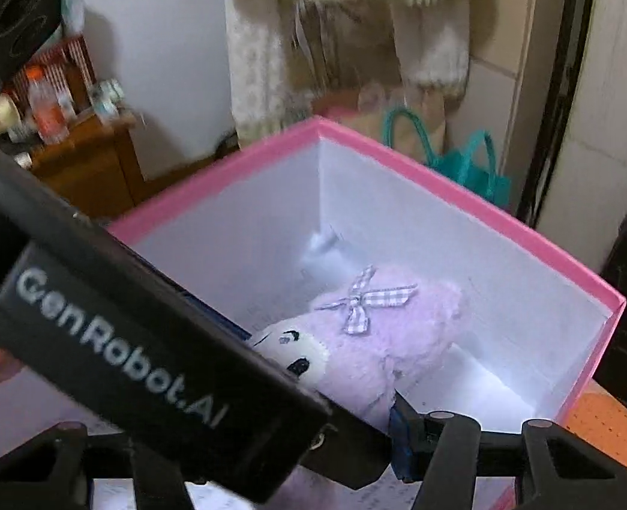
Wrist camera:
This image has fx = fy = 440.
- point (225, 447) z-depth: 0.064 meters
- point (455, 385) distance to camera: 0.242 meters
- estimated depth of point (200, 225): 0.240 meters
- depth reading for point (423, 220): 0.248 meters
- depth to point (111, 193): 0.950 meters
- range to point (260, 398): 0.066 meters
